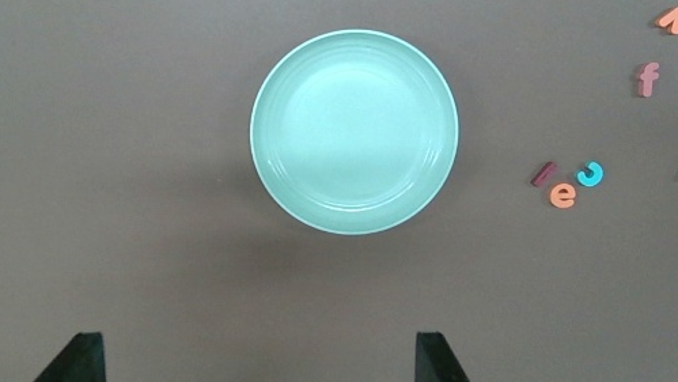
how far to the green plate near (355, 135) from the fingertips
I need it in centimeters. 36.7 cm
